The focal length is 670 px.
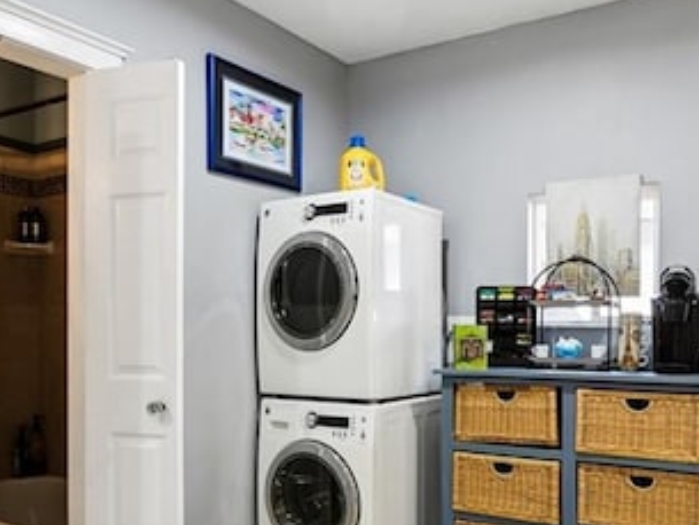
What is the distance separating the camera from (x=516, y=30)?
3.24 metres

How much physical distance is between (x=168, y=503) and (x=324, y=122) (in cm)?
212

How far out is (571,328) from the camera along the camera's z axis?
291cm

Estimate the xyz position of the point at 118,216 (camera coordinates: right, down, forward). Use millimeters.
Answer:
(-765, -142, 2381)

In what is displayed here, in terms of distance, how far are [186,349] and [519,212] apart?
5.27ft

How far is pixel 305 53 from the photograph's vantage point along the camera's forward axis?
3533mm

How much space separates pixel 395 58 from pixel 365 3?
1.84 feet

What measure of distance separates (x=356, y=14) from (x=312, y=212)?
981 mm

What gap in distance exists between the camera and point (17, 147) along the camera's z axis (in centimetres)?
387

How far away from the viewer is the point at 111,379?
2.34m

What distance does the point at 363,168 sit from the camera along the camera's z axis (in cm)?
317

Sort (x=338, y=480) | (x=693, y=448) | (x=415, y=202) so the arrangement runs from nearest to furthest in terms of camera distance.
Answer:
(x=693, y=448) < (x=338, y=480) < (x=415, y=202)

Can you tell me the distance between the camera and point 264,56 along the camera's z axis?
3.28 metres

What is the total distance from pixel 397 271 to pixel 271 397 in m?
0.79

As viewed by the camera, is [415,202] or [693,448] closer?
[693,448]

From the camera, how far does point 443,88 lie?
345 centimetres

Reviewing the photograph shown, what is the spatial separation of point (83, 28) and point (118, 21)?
0.17 meters

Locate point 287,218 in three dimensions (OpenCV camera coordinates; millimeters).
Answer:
(-254, -176, 2988)

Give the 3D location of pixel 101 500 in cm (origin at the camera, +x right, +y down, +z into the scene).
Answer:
(-83, 82, 231)

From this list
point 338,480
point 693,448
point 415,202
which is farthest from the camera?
point 415,202

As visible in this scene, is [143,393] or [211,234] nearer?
[143,393]

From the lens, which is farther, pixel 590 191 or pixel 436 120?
pixel 436 120

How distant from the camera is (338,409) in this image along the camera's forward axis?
2.74 meters
